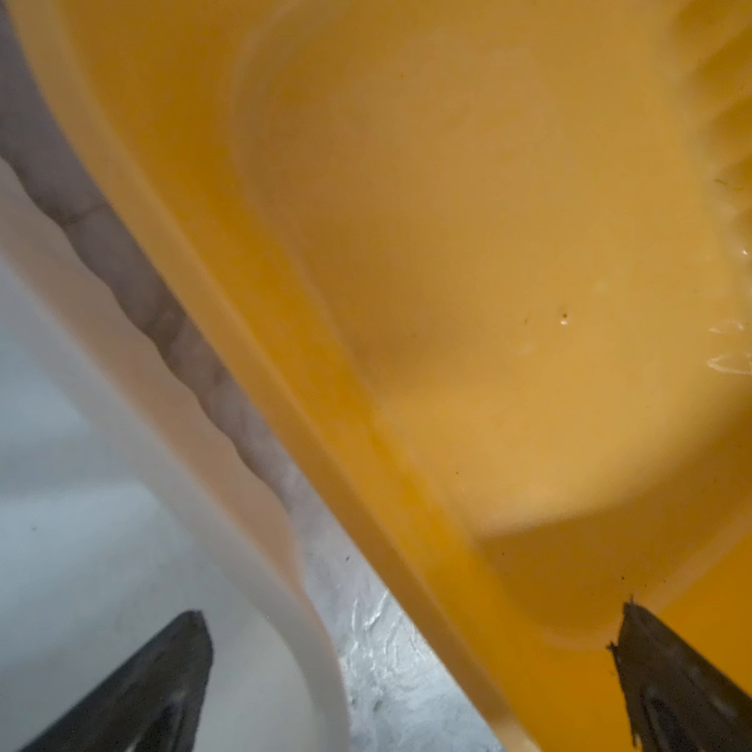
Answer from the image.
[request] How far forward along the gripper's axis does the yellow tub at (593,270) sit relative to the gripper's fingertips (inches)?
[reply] around 3.0 in
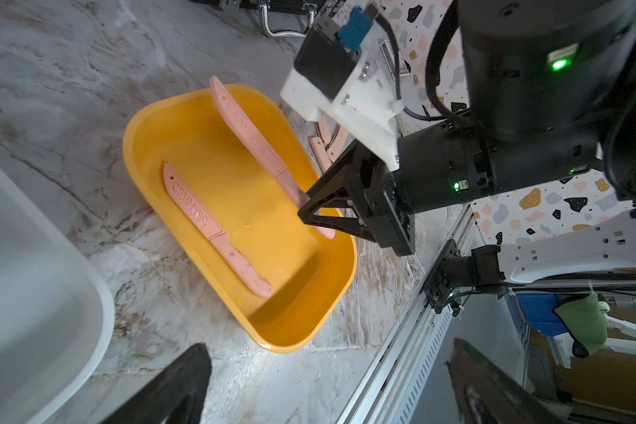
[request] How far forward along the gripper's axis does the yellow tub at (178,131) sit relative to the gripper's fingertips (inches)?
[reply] around 7.6 in
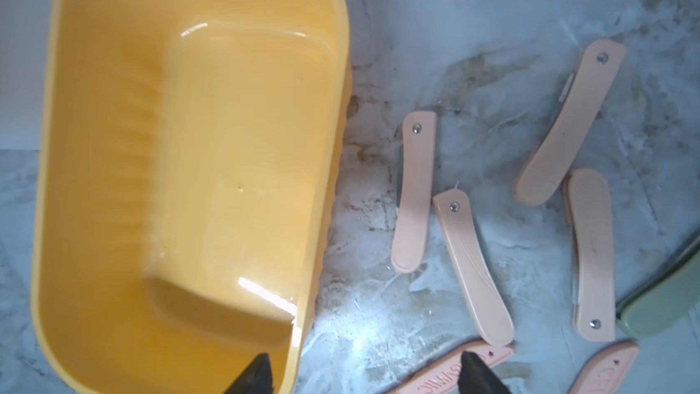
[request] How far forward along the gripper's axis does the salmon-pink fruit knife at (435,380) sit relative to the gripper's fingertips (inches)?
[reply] around 2.4 in
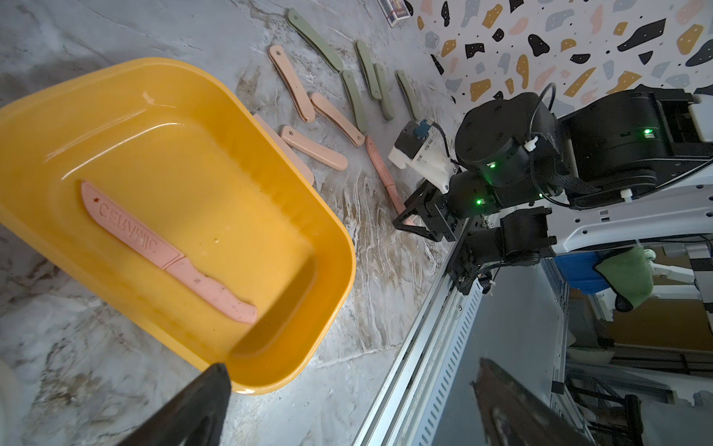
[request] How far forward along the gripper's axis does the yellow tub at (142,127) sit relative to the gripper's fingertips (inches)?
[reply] around 6.8 in
